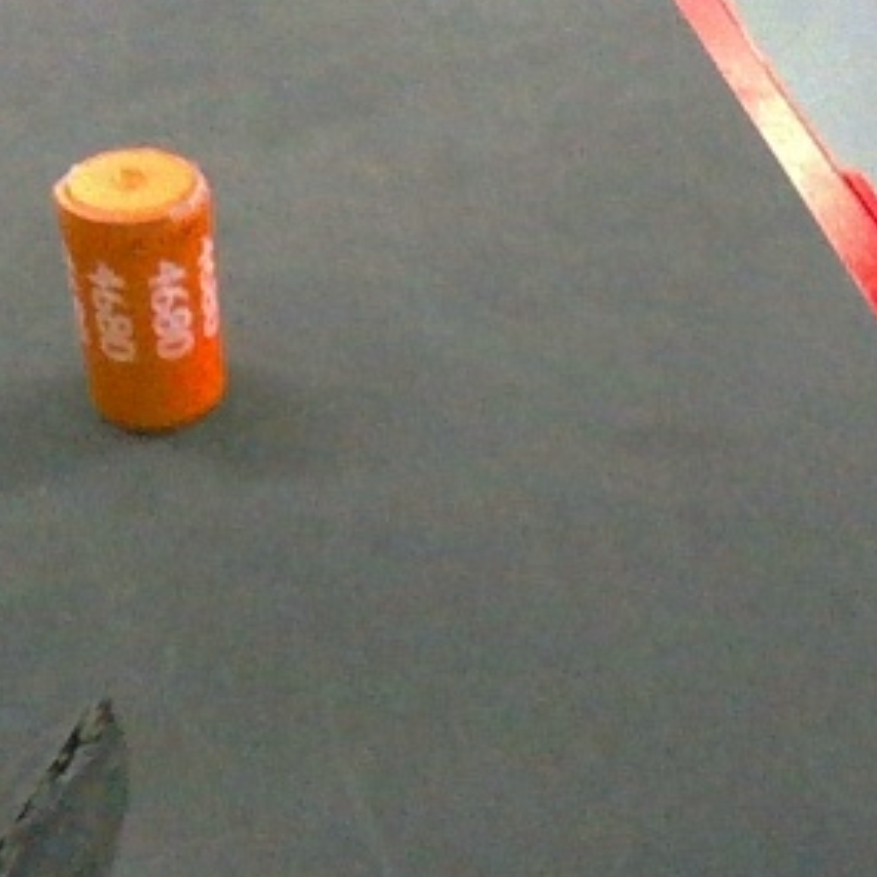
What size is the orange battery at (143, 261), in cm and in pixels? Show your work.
True span ≈ 8.6 cm
Opposite edges: (125, 149), (171, 426)
Apparent span = √((171 − 125)² + (426 − 149)²) = 281 px
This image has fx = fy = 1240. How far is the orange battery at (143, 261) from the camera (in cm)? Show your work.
Depth = focal length × true span / apparent span = 1240 × 8.6 / 281 = 38.0 cm
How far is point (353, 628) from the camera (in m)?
0.34
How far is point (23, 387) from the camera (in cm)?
41.0
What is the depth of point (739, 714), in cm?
33.0
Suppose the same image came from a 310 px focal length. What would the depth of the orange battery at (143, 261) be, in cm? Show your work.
Depth = focal length × true span / apparent span = 310 × 8.6 / 281 = 9.5 cm
